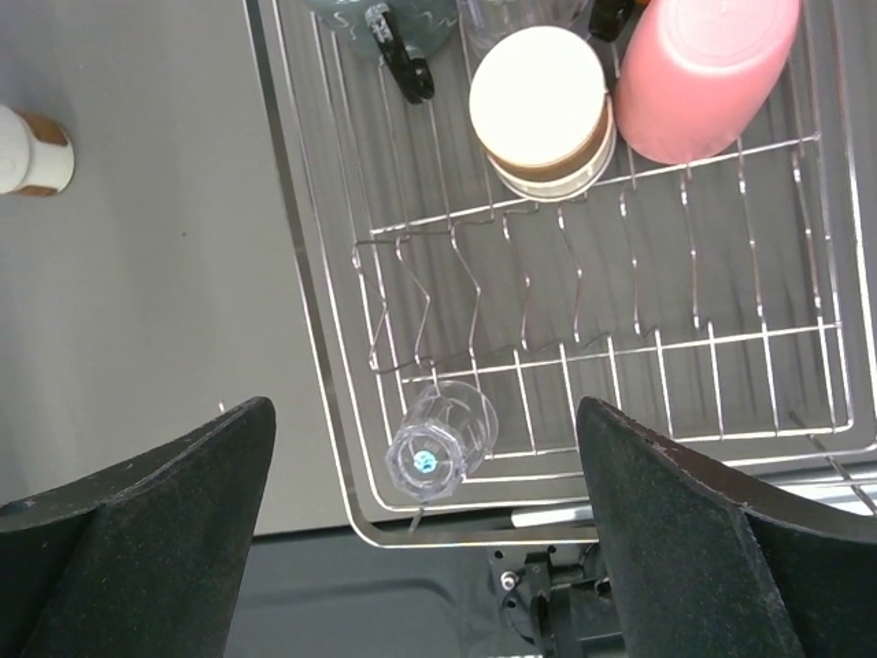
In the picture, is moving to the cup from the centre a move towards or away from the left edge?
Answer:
away from
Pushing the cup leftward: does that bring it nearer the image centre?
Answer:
yes
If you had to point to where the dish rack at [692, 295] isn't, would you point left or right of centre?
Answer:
left
